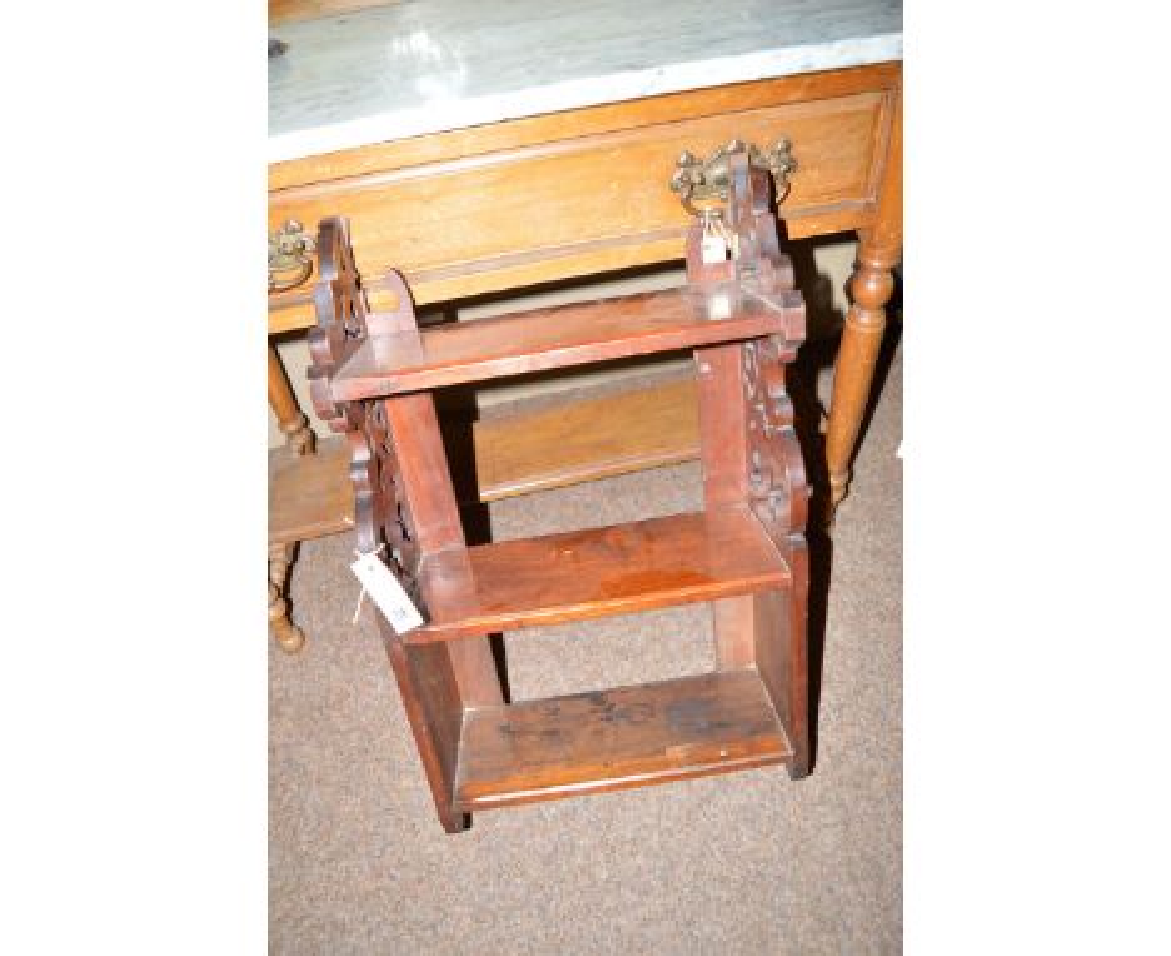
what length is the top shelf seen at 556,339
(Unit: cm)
44.6 cm.

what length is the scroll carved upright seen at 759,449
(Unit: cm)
69.7 cm.

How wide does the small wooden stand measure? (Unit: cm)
50.0 cm.

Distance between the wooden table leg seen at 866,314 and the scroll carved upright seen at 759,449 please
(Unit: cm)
28.3 cm.

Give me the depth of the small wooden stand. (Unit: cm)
110.8 cm.

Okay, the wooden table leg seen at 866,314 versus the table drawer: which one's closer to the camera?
The table drawer.

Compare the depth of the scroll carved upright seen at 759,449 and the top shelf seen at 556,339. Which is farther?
The scroll carved upright.

